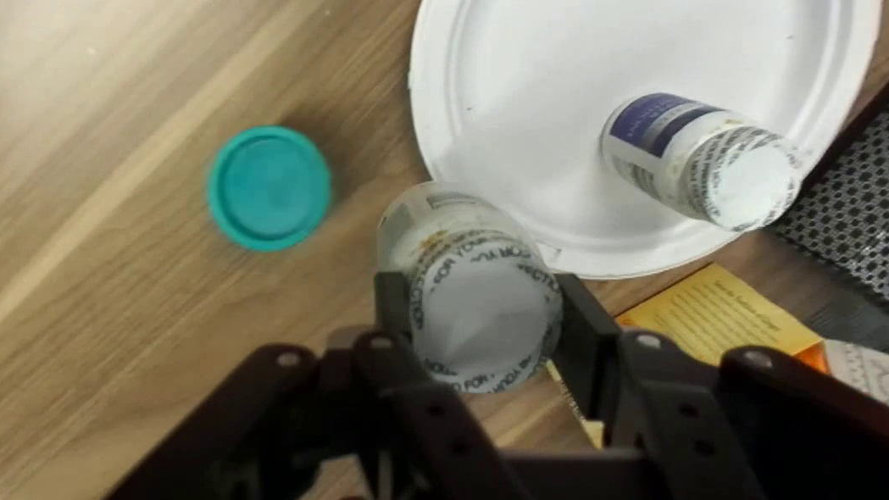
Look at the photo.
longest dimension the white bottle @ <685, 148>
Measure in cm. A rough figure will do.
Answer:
9
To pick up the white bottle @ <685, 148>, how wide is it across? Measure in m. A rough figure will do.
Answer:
0.04
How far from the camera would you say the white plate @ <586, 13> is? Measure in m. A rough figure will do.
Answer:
0.29
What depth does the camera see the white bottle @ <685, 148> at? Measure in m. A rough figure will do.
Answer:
0.25
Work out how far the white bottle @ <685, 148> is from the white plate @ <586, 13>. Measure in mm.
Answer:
84
